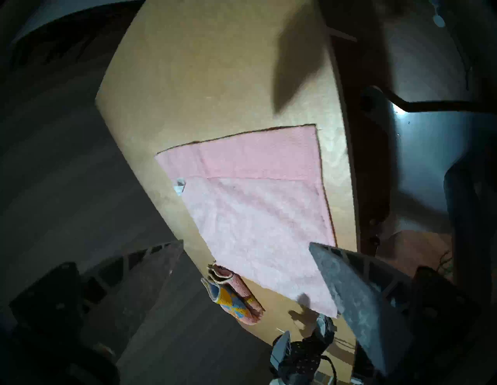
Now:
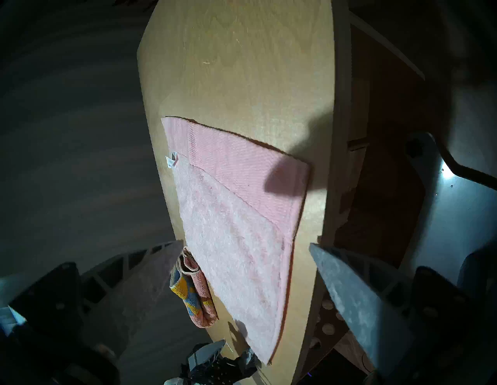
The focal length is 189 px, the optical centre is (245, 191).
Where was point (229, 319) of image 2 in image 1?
[279, 302]
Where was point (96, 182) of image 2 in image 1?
[88, 240]
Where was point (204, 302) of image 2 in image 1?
[248, 300]
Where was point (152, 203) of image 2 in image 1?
[149, 239]
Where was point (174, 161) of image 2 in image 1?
[182, 187]
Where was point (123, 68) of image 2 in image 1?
[75, 120]
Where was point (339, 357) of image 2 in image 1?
hidden
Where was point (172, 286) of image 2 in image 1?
[215, 300]
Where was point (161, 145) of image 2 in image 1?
[157, 179]
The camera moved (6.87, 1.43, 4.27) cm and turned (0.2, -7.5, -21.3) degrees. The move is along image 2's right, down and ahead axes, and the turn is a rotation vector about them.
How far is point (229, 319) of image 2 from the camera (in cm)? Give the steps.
Same point in image 1: (279, 302)
Lens distortion: too large to triangulate
Estimated depth ~ 39.2 cm
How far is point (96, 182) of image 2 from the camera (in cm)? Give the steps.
Same point in image 1: (88, 240)
Lens distortion: too large to triangulate
Estimated depth ~ 92.0 cm
